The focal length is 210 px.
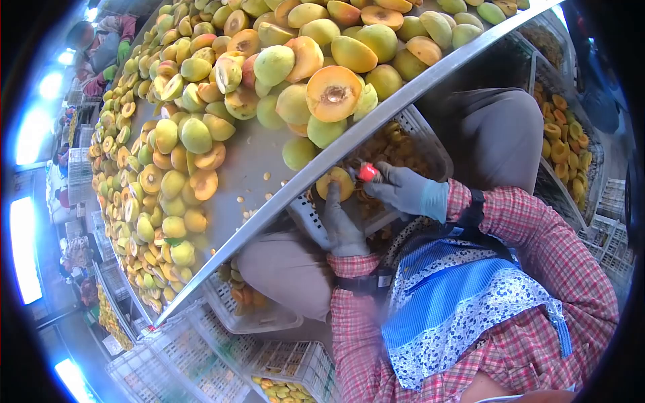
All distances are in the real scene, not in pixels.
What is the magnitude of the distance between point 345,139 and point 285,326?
533 mm

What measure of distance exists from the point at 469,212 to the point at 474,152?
0.122m

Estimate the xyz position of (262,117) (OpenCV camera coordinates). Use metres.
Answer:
(-0.093, -0.123, 0.273)

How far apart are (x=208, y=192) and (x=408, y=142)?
0.462 m

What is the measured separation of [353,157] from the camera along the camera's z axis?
55.8cm

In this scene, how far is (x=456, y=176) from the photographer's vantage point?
0.368 m

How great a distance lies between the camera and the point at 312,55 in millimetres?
207

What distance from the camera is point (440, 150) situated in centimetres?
37.0

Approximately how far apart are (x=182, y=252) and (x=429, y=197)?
47.2cm

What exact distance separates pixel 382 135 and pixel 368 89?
1.008ft

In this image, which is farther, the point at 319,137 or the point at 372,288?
the point at 372,288

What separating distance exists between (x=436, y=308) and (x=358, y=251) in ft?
0.513

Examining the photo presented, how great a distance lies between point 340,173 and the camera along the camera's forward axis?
1.097 feet

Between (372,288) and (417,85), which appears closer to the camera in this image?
(417,85)

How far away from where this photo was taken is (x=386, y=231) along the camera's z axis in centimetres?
67.3

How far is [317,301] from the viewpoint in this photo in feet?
1.125

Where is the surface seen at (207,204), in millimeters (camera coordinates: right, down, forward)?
(-238, 4, 362)

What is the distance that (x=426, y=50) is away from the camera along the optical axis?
0.648 ft

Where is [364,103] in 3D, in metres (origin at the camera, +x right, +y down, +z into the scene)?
(0.043, -0.114, 0.218)

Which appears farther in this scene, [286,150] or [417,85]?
[286,150]

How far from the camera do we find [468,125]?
29.5 cm
